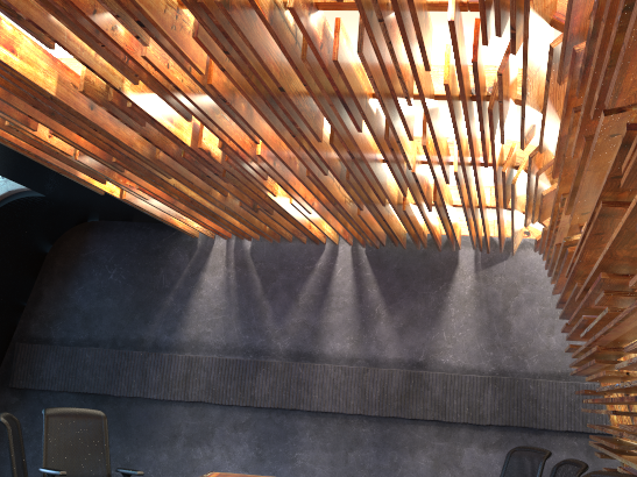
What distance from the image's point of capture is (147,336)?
1080 centimetres

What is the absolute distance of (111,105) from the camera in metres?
5.73

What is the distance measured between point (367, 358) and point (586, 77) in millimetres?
6817

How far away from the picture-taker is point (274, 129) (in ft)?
19.1

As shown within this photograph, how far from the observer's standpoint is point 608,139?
12.7 ft

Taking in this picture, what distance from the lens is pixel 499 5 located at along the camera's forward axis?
3.71 m

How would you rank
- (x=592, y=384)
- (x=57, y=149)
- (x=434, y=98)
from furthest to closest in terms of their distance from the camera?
(x=592, y=384) > (x=57, y=149) > (x=434, y=98)

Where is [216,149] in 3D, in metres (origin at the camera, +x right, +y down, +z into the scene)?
(-0.68, -0.59, 6.80)

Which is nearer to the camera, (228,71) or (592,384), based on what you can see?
(228,71)

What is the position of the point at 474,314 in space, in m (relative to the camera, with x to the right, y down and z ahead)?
(1.54, 0.74, 10.23)

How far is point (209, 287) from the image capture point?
10.8 metres

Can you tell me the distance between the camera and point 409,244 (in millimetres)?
10451

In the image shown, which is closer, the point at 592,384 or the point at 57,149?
the point at 57,149

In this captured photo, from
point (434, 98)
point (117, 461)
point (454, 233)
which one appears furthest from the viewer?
point (117, 461)

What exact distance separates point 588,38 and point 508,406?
7058 mm

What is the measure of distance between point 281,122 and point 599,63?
2.56 m

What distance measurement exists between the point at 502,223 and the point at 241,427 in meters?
3.45

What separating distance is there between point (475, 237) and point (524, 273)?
62cm

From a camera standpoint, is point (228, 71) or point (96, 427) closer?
point (228, 71)

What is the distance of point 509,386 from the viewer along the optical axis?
33.0 feet

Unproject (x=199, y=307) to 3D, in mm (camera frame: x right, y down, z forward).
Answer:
(-1217, 694, 10745)

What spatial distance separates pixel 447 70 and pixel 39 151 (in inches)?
139

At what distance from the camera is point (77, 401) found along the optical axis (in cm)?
1083
